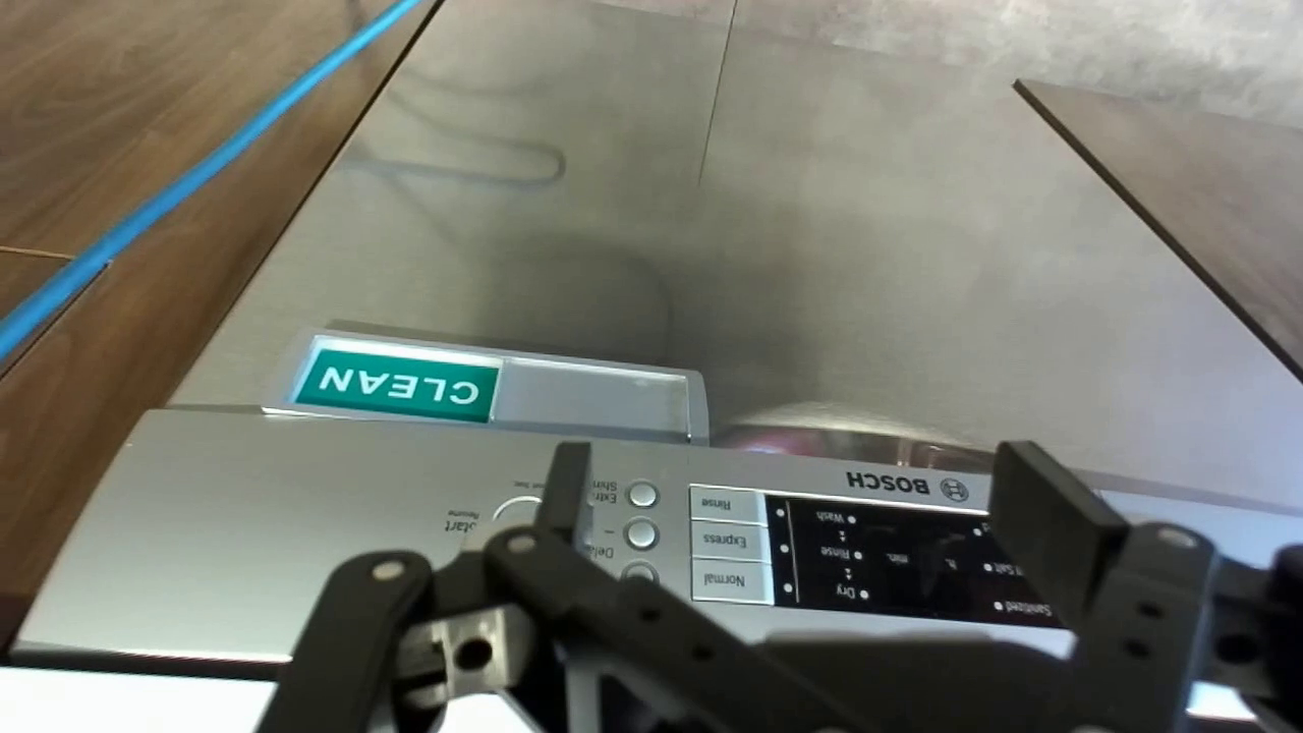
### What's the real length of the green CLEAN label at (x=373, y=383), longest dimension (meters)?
around 0.075 m

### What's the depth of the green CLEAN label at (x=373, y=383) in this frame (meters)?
around 0.306 m

